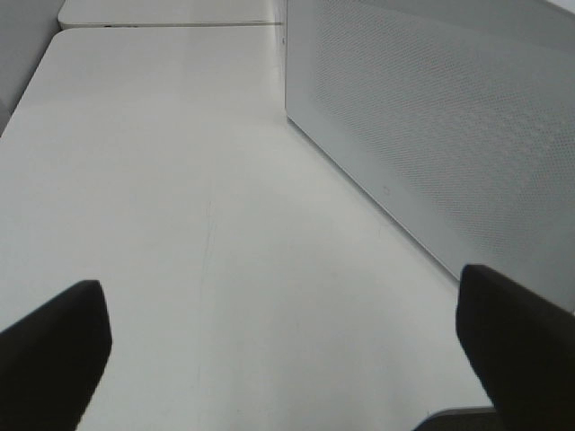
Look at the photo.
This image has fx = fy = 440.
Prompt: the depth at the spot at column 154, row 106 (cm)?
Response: ~56.0 cm

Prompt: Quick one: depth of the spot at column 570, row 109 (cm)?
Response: ~24.8 cm

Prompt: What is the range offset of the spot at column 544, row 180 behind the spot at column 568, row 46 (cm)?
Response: ~4.4 cm

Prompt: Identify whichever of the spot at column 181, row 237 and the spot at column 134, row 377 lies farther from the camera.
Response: the spot at column 181, row 237

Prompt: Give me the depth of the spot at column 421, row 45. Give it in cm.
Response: ~32.1 cm

